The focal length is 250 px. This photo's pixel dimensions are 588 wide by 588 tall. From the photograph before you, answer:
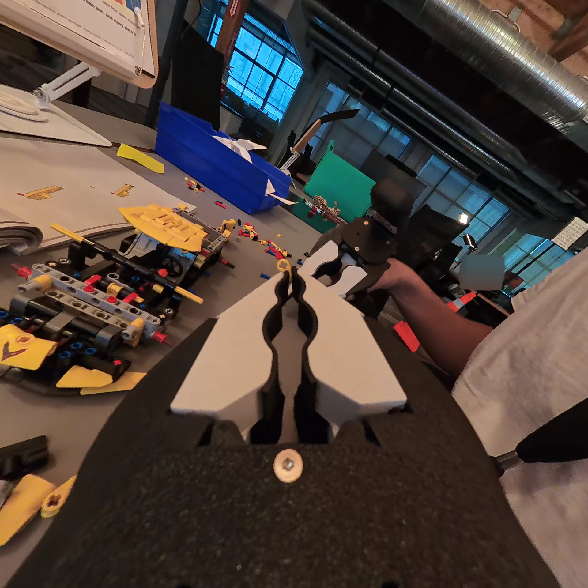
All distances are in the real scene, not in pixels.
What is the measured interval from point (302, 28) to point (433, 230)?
6.065 meters

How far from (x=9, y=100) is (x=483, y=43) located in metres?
3.946

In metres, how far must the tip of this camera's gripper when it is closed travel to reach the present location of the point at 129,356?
0.138

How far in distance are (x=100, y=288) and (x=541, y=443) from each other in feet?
1.157

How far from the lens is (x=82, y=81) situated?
402 millimetres

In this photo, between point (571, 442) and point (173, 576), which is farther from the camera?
point (571, 442)

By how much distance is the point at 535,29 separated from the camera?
2.809 metres

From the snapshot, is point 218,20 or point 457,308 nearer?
point 457,308

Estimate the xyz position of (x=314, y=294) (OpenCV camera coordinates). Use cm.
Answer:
(0.9, 0.0, 11.0)

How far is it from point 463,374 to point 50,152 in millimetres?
615

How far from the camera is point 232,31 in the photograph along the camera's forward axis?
3387 millimetres

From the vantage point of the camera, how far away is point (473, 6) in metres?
2.423

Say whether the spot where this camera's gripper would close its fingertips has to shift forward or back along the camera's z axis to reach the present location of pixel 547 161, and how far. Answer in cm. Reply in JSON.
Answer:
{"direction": "forward", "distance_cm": 410.3}

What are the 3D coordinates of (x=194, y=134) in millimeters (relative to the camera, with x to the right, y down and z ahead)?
(-213, -343, 530)

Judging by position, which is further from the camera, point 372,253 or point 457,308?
point 457,308

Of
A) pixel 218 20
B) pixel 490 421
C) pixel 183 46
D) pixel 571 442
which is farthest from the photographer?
pixel 218 20

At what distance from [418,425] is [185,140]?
666mm

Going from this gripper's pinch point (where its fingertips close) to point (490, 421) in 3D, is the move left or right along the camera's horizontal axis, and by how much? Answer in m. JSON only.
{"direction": "right", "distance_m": 0.195}

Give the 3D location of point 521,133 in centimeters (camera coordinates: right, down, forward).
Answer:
(381.4, -268.0, 413.2)

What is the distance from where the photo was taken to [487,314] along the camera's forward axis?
3.261 m

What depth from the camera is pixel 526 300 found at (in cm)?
33.1

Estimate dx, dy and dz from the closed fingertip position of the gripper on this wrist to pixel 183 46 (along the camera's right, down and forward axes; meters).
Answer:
(-0.485, -1.075, 0.931)

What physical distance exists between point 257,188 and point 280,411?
1.569ft

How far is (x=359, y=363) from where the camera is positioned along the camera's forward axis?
0.077 meters

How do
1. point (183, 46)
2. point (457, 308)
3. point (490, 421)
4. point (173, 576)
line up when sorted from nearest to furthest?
point (173, 576) < point (490, 421) < point (183, 46) < point (457, 308)

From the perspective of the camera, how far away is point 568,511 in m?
0.170

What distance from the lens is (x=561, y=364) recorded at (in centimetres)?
21.6
